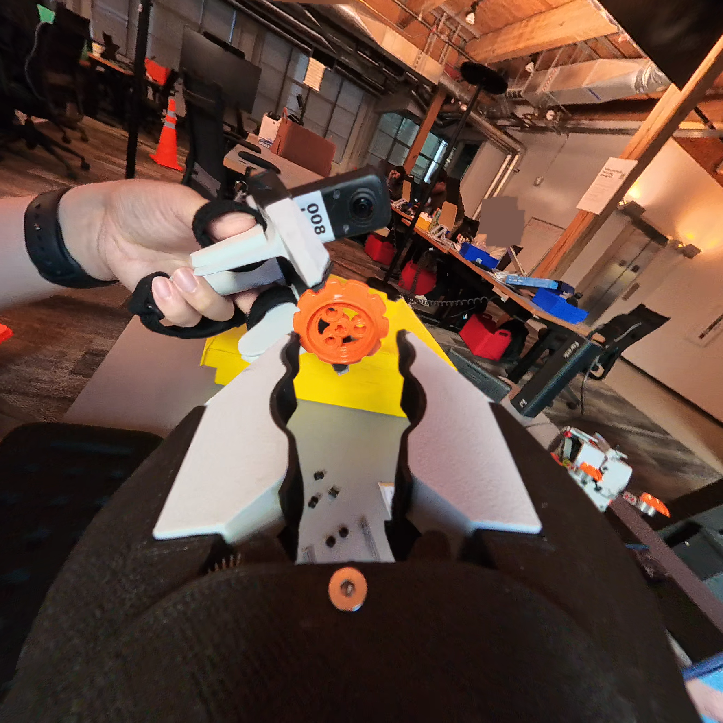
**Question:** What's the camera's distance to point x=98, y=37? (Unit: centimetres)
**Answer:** 466.1 cm

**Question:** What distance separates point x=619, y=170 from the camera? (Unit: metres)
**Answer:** 2.864 m

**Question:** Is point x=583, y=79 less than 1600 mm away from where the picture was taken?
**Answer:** no

